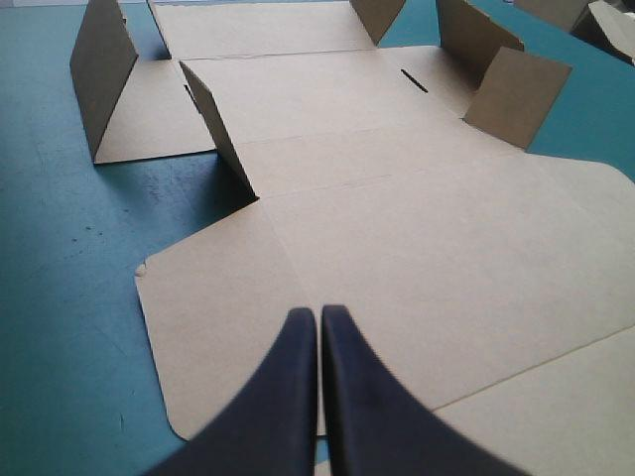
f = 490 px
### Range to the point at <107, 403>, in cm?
About 26.2 centimeters

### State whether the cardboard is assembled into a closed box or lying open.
Lying open, with some flaps raised.

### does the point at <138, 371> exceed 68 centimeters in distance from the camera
No

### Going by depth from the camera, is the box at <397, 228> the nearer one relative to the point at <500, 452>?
No

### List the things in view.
Flat tan cardboard pieces, a blue-green surface and dark gripper fingers.

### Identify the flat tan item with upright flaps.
It looks like an unfolded cardboard box.

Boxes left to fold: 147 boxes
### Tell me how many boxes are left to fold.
147 boxes.

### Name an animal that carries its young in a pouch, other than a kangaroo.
A wombat carries its young in a pouch.

